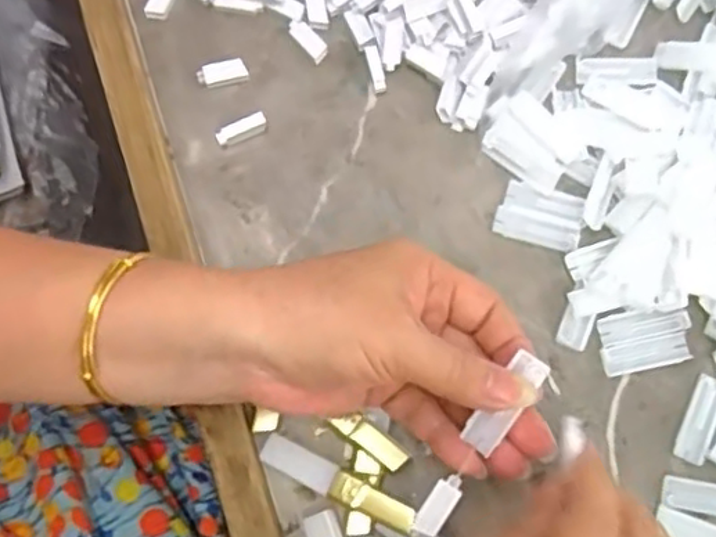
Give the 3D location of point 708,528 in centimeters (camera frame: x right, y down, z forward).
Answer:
(15.9, 11.8, 35.3)

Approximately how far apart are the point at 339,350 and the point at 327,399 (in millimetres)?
35

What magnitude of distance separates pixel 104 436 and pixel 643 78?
33.6cm

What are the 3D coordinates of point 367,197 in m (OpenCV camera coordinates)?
(0.005, -0.036, 0.398)

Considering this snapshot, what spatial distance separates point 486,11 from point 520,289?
14.1 centimetres

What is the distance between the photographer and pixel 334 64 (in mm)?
418

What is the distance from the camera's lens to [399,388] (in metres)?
0.32

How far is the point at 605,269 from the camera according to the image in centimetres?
37.3

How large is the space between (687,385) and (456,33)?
206 millimetres

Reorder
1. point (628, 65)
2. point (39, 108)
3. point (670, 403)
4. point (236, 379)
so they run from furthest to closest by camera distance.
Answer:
1. point (39, 108)
2. point (628, 65)
3. point (670, 403)
4. point (236, 379)

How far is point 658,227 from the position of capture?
36.9 centimetres

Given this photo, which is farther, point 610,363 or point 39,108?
point 39,108

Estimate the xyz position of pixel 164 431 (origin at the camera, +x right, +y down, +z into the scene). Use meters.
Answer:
(-0.108, 0.091, 0.453)

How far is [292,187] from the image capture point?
401 mm

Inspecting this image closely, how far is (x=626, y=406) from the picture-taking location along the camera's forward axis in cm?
37.0

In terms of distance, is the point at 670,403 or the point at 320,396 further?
the point at 670,403

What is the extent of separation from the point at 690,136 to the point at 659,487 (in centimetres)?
17.0

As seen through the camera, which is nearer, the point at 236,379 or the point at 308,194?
the point at 236,379

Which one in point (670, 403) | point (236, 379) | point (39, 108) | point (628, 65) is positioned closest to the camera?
point (236, 379)

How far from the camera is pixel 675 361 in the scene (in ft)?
1.22

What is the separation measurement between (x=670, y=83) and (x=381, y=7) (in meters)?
0.15

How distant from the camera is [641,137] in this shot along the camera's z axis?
0.39 m

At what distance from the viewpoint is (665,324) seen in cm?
37.5
